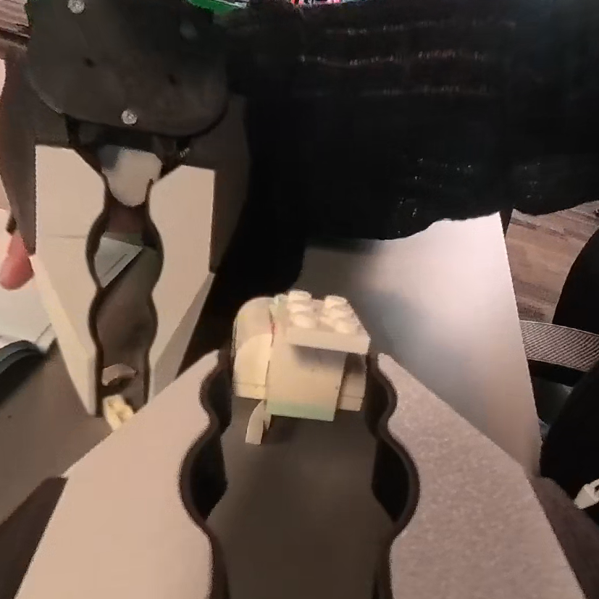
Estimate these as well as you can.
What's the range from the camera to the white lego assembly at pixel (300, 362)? 13.3 cm.
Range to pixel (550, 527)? 7.9 cm.
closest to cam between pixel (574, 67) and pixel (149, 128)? Pixel (149, 128).
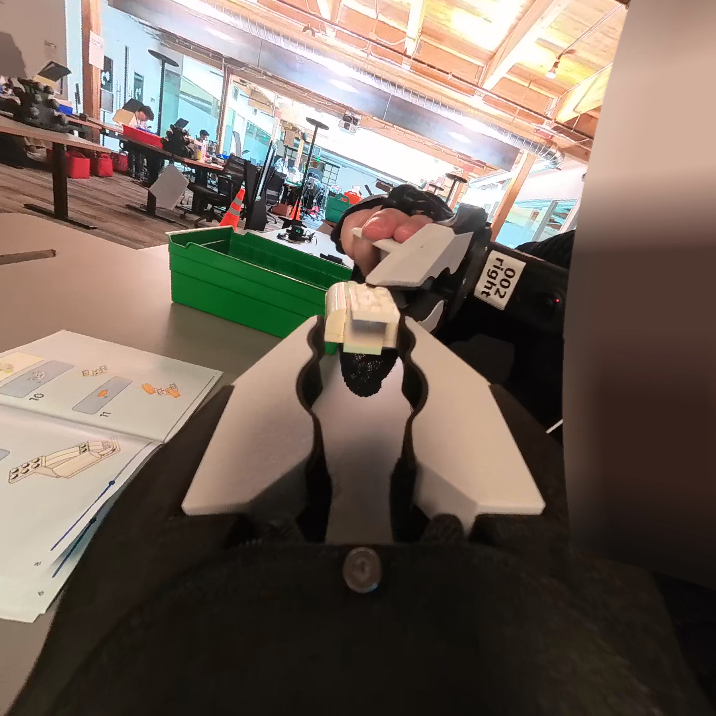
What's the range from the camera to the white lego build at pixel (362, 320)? 12.2 cm.
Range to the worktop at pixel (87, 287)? 45.6 cm.
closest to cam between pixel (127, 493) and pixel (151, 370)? Pixel (127, 493).
